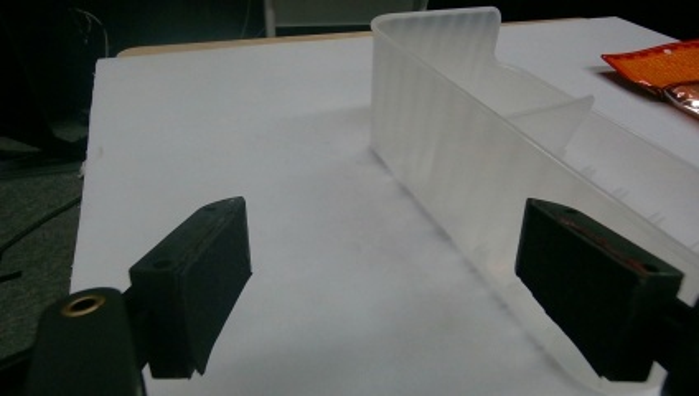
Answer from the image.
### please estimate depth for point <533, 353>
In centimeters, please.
Roughly 17.5 cm.

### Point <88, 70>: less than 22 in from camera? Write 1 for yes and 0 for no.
0

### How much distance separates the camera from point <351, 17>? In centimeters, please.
Roughly 169.3 cm.

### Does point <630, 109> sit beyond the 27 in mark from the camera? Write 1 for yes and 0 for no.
0

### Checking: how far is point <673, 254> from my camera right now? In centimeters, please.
Close to 10.5 cm.

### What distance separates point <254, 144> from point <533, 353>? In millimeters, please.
It comes to 226 mm.

